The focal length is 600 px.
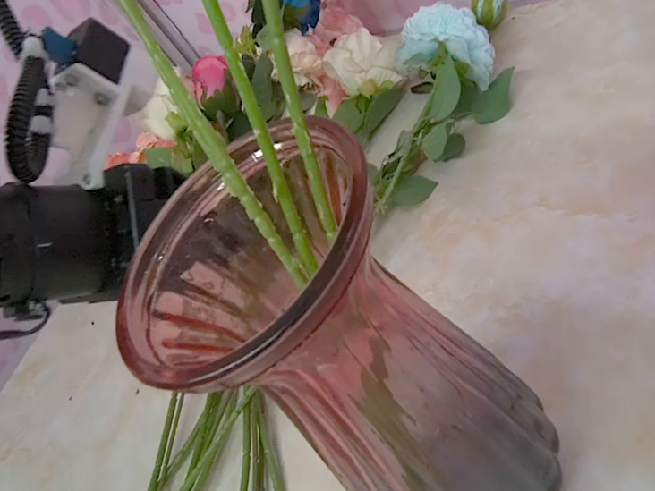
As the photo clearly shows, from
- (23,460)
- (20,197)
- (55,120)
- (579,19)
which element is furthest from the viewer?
(23,460)

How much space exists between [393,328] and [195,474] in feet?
0.906

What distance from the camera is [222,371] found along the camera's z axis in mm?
164

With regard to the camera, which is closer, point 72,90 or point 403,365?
point 403,365

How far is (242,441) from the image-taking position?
44.5 cm

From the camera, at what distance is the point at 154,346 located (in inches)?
7.86

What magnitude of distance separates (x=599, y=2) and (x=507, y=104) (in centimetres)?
12.1

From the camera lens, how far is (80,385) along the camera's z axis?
60.3cm

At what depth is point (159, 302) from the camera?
21.6 centimetres

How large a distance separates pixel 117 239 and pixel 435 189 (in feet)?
0.833

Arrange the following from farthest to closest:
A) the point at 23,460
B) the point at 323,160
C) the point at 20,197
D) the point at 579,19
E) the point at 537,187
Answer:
1. the point at 23,460
2. the point at 579,19
3. the point at 537,187
4. the point at 20,197
5. the point at 323,160

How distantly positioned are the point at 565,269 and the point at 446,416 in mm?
175

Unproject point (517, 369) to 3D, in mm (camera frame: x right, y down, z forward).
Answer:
(114, 69, 352)

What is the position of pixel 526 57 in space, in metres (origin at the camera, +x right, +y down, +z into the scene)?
(0.174, -0.152, 0.509)

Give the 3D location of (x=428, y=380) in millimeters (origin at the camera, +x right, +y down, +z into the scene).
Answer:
(40, 49, 232)

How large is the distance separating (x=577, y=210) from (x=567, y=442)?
148 mm

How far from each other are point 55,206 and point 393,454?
202mm

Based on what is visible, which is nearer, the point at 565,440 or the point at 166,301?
the point at 166,301

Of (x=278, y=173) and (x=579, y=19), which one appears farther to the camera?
(x=579, y=19)

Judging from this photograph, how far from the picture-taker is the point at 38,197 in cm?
30.8

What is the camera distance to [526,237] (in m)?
0.401

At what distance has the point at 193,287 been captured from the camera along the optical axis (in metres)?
0.227

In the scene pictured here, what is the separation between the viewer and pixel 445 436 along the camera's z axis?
240 millimetres
